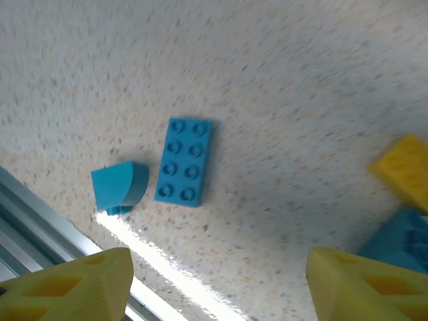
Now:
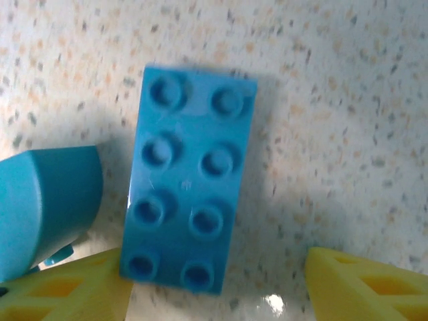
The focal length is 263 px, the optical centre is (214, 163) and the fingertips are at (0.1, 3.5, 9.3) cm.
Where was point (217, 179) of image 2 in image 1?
[194, 157]
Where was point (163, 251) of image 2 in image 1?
[172, 185]
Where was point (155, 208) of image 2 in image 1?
[170, 169]
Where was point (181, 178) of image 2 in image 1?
[180, 157]
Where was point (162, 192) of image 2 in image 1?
[172, 162]
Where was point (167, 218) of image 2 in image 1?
[174, 173]
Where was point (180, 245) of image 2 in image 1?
[179, 184]
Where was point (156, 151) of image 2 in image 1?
[172, 147]
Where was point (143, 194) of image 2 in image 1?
[166, 162]
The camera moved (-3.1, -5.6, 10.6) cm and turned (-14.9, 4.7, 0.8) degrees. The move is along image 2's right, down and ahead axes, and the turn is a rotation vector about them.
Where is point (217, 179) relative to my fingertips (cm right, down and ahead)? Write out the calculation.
Match in image 1: (194, 157)
Lens distortion: small
Corrected for the turn = (194, 157) rotated by (14.9, -4.7, -0.8) degrees = (170, 87)
Disparity in y = 87 - 179 = -92 px
Pixels from centre = 87 - 163 = -76 px
Depth = (focal length * move down - pixels from centre * move ahead) / disparity = (263 * (-5.6) - (-76) * 10.6) / (-92) = (-1472.8 - (-805.6)) / (-92) = -667.2 / (-92) = 7.3 cm
Right of the camera = (x - centre x) * depth / focal length = (217 - 214) * 7.3 / 263 = 0.1 cm
Down from the camera = (y - centre y) * depth / focal length = (179 - 163) * 7.3 / 263 = 0.4 cm
Offset = (right, down, depth) - fingertips = (0.1, 0.4, 7.3) - (0.1, 3.5, 9.3) = (0.0, -3.1, -2.0) cm
Would closing now pinch that exact spot? no
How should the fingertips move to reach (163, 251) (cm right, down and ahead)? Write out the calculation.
Match in image 1: (172, 185)
Lens distortion: small
Corrected for the turn = (172, 185) rotated by (14.9, -4.7, -0.8) degrees = (149, 117)
Disparity in y = 117 - 251 = -134 px
Pixels from centre = 117 - 163 = -46 px
Depth = (focal length * move down - pixels from centre * move ahead) / disparity = (263 * (-5.6) - (-46) * 10.6) / (-134) = (-1472.8 - (-487.6)) / (-134) = -985.2 / (-134) = 7.4 cm
Right of the camera = (x - centre x) * depth / focal length = (163 - 214) * 7.4 / 263 = -1.4 cm
Down from the camera = (y - centre y) * depth / focal length = (251 - 163) * 7.4 / 263 = 2.5 cm
Offset = (right, down, depth) - fingertips = (-1.4, 2.5, 7.4) - (0.1, 3.5, 9.3) = (-1.5, -1.0, -1.9) cm
Would closing now pinch that exact spot? maybe
